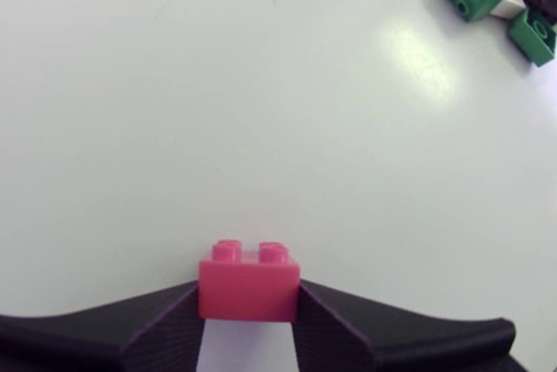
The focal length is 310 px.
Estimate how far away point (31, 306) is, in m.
0.139
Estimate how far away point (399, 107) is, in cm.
12.7
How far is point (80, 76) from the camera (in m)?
0.140
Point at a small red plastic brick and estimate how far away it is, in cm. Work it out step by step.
Pixel: (249, 280)
Edges: (199, 278), (298, 283)
Size in the image = √((298 - 199)² + (283 - 278)²) = 99 px
Real size ≈ 3.3 cm
Distance = focal length × real size / size in the image = 310 × 3.3 / 99 = 10.3 cm
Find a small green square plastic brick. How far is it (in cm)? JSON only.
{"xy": [473, 10], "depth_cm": 11.2}
